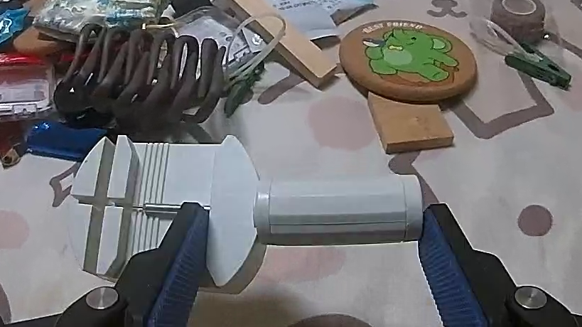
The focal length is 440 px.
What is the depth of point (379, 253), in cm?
19.5
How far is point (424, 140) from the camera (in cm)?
24.3
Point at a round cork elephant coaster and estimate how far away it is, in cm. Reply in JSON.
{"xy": [396, 59], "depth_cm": 29.1}
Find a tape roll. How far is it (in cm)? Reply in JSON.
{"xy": [519, 14], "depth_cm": 31.6}
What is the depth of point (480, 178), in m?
0.23
